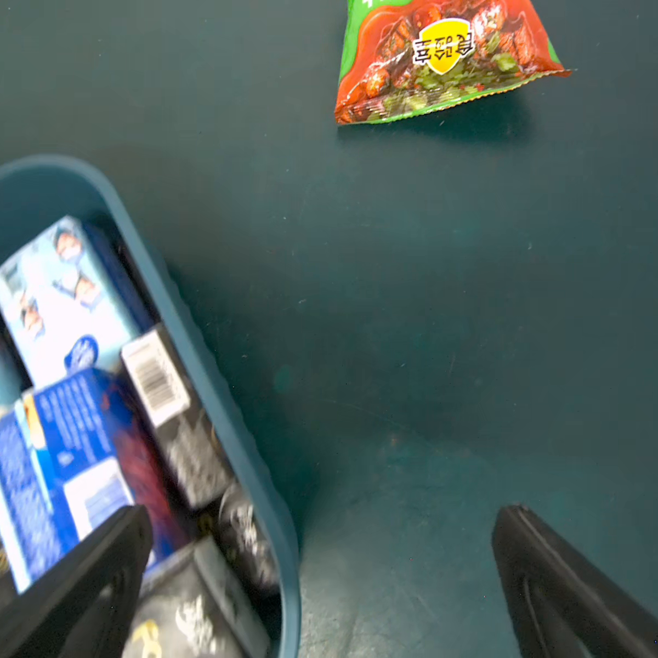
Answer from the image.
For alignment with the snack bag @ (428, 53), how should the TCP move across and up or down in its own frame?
7 cm to the right, 12 cm up
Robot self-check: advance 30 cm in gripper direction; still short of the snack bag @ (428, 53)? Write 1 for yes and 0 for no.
0
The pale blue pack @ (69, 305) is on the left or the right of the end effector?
left
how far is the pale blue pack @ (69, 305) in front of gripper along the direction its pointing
10 cm
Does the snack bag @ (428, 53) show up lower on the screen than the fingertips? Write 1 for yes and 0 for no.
0
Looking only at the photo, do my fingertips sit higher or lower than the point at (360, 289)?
lower
